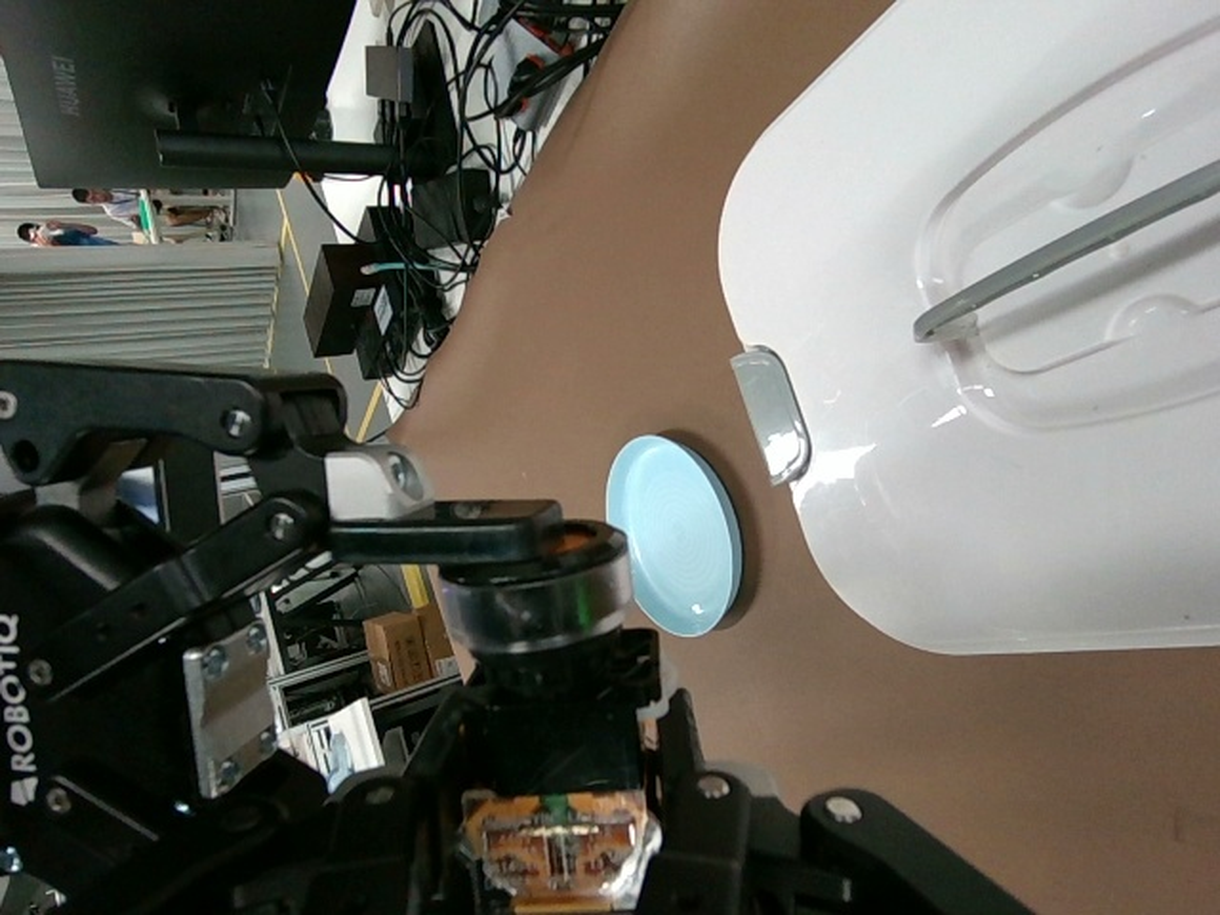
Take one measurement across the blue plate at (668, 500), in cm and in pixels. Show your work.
Actual size: about 17.9 cm
Edges: (642, 436), (711, 628)
Size in pixels = sqrt((711 - 642)^2 + (628 - 436)^2) = 204 px
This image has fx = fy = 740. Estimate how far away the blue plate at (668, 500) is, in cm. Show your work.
Distance from the camera = focal length * actual size / size in pixels = 740 * 17.9 / 204 = 64.9 cm
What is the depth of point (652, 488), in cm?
68.1
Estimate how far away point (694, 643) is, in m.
0.684
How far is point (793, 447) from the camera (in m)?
0.334
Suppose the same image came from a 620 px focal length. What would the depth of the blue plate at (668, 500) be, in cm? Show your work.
Distance from the camera = focal length * actual size / size in pixels = 620 * 17.9 / 204 = 54.4 cm
